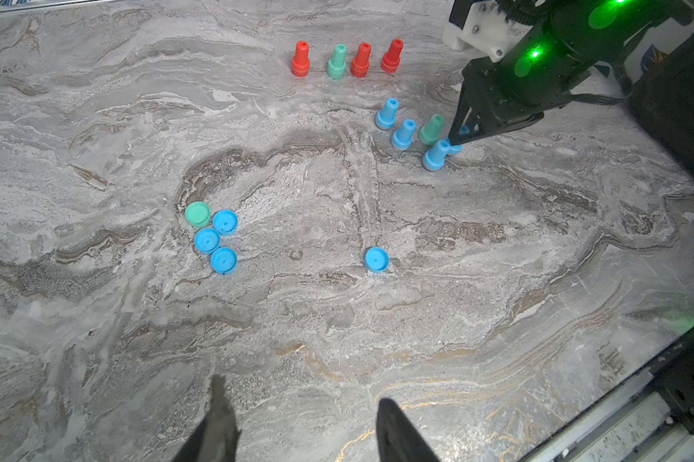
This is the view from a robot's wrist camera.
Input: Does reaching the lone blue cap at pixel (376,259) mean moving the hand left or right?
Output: right
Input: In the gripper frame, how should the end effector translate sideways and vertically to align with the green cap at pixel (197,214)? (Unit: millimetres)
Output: 117 millimetres to the left; 43 millimetres down
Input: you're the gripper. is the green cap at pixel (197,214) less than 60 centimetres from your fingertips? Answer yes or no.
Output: yes
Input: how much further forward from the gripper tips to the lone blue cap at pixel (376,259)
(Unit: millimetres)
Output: 238 millimetres
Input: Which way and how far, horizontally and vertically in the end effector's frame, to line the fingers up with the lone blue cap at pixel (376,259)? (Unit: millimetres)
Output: 78 millimetres to the right; 86 millimetres down
